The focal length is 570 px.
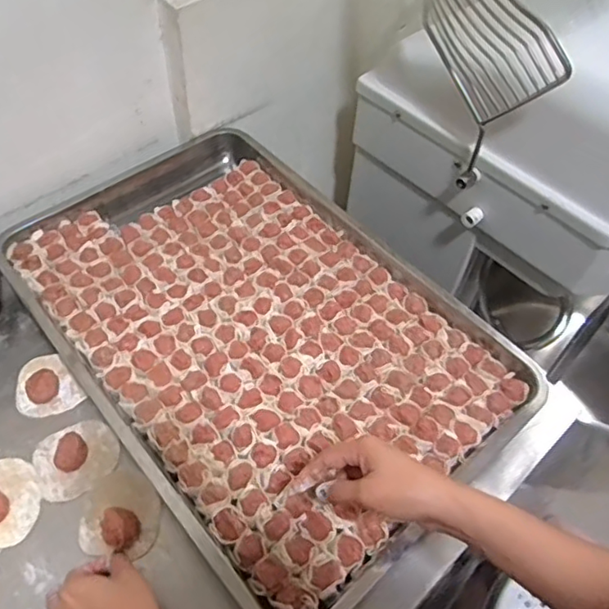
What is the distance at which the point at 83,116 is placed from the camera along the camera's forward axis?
72.9 centimetres

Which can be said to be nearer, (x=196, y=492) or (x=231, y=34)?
(x=196, y=492)

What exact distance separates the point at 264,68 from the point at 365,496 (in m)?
0.622

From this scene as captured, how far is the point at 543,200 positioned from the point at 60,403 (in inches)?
25.70

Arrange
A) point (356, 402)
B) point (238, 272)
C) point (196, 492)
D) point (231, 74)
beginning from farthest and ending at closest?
point (231, 74) > point (238, 272) > point (356, 402) > point (196, 492)

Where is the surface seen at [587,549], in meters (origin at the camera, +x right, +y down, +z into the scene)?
(0.192, 0.166, 0.405)

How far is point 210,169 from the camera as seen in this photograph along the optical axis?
2.873 feet

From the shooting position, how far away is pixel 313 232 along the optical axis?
76.3 cm

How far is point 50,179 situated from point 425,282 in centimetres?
50.8

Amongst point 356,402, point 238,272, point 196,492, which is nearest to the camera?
point 196,492

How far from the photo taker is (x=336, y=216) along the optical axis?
77.3 centimetres

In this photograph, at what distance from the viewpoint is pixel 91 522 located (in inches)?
22.36

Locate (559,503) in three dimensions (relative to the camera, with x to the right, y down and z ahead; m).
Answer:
(0.578, 0.450, 1.344)

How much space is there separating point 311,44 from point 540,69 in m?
0.351

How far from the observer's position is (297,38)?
820mm

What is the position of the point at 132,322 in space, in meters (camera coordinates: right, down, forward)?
(-0.201, 0.020, 0.669)

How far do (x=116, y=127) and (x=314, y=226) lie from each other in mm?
304

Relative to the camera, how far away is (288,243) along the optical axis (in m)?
0.752

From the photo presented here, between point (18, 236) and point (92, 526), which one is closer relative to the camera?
point (92, 526)

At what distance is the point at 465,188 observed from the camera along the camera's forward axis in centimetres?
85.2

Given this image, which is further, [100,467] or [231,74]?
[231,74]

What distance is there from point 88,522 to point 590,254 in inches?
26.90

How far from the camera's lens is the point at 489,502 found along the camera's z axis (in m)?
0.432
